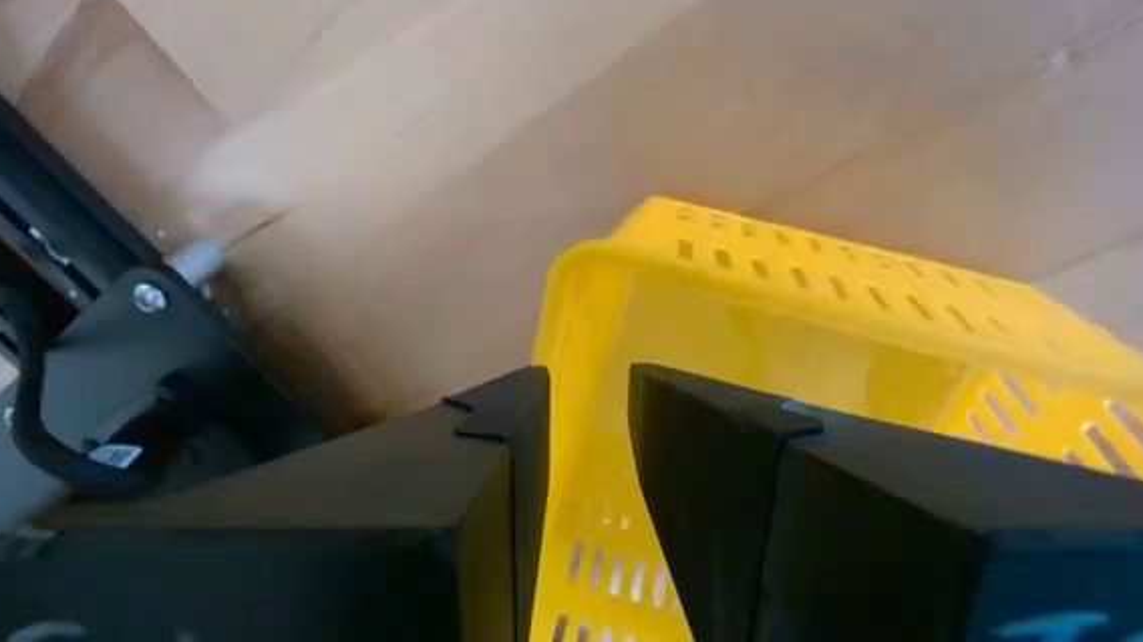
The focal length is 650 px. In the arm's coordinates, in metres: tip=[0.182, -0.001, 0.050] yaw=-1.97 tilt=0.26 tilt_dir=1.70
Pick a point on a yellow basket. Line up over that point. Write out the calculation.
Yellow basket: at (1005, 357)
Going straight down, the gripper lands at: (620, 232)
Offset right in the picture ≈ 0.069 m
Offset up in the picture ≈ 0.007 m (as if seen from straight overhead; perspective puts the point's pixel below the landing spot)
Picture right, in the arm's axes = (cos(yaw), sin(yaw)) = (cos(-1.97), sin(-1.97)) = (-0.389, -0.921)
Picture up, in the arm's axes = (-sin(yaw), cos(yaw)) = (0.921, -0.389)
Move = offset right · picture right + offset up · picture up = 0.069 · (-0.389, -0.921) + 0.007 · (0.921, -0.389) = (-0.020, -0.066) m
New position = tip + move = (0.182, -0.001) + (-0.020, -0.066) = (0.162, -0.067) m
Length of the move = √((-0.020)² + (-0.066)²) = 0.069 m
Lined up already (within 0.02 m)? 0.069 ≥ 0.02, so no
